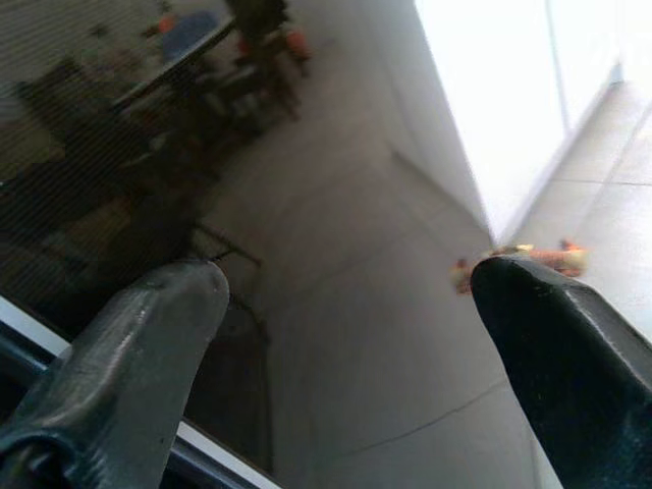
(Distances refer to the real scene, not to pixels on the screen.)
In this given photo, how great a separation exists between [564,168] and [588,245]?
0.273 meters

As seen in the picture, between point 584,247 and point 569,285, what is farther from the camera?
point 584,247

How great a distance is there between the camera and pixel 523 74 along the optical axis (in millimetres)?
865

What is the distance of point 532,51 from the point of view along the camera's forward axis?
34.15 inches

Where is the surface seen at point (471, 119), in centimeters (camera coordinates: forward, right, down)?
(82.1, 28.9, -23.9)

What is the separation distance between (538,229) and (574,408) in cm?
104.7

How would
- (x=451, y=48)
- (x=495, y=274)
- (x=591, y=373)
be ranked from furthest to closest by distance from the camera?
1. (x=451, y=48)
2. (x=495, y=274)
3. (x=591, y=373)

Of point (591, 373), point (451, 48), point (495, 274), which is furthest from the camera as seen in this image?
point (451, 48)

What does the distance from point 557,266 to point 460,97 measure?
0.430m

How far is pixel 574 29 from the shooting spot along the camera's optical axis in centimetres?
93.8

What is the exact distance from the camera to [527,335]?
0.260 feet

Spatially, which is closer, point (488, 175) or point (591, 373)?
point (591, 373)

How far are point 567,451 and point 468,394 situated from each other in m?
0.839

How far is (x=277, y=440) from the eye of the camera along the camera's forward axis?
83.2 centimetres

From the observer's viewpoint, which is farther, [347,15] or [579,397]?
[347,15]

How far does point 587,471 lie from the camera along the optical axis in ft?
0.212

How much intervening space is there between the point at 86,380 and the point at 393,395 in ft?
2.852

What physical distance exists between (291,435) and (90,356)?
33.72 inches

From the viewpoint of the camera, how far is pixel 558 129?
0.980 meters

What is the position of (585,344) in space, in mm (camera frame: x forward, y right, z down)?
(63, 40, 16)

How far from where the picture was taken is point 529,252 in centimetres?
96.0

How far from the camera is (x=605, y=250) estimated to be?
874 millimetres

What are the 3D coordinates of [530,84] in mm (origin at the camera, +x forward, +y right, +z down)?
(883, 438, -334)
